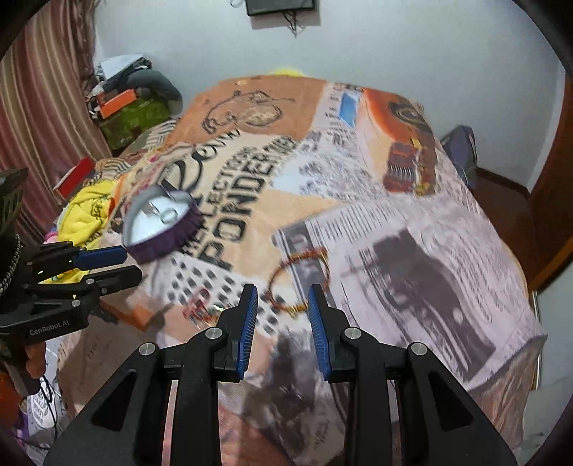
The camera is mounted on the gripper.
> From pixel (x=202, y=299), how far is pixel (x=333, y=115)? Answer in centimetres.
53.2 centimetres.
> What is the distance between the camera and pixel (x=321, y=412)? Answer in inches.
4.8 inches.
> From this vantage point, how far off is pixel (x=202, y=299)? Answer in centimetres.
20.2 centimetres.
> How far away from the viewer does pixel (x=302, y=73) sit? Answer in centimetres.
109.0 centimetres.
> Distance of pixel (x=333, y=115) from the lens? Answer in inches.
19.9 inches.
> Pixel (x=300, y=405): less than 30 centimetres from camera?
Yes.
